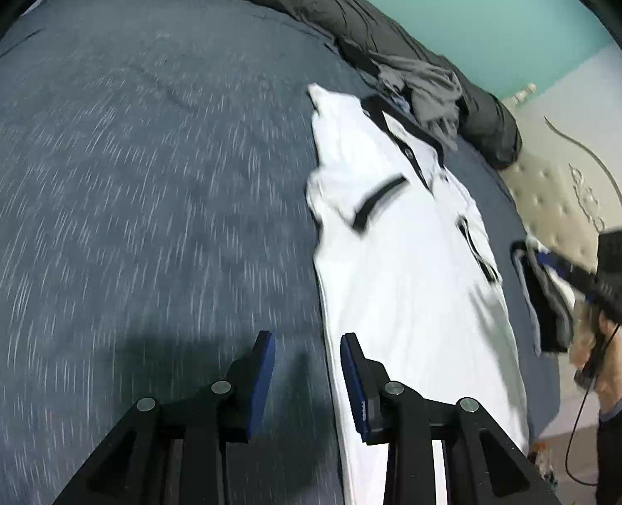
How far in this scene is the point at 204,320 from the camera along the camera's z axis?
0.450 feet

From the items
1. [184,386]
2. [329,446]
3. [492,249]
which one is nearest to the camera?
[184,386]

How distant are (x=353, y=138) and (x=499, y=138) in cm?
101.8

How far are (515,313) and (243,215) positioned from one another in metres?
0.622

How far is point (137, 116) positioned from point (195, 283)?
15.5 cm

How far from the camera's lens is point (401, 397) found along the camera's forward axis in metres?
0.068

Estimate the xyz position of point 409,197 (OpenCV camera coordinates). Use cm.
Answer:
(13.3, -7.6, 32.6)

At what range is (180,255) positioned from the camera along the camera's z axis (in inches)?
5.66

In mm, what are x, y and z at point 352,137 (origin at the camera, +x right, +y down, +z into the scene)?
(53, -148, 304)

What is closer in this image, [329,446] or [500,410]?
[329,446]

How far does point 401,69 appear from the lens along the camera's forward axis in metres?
0.639

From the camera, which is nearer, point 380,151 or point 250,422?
point 250,422

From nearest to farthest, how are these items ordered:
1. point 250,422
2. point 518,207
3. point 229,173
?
point 250,422 → point 229,173 → point 518,207

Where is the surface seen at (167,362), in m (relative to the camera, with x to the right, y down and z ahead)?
(-0.078, 0.058, 0.114)

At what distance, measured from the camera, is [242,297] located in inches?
6.20

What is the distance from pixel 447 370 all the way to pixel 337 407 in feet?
0.491

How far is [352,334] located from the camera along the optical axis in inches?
4.37

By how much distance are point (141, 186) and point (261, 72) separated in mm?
253

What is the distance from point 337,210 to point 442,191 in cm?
31.3

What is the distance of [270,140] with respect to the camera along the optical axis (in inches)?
9.03

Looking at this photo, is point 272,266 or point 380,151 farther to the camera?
point 380,151

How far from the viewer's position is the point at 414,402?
0.211 feet

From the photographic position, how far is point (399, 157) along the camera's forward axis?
0.370 metres
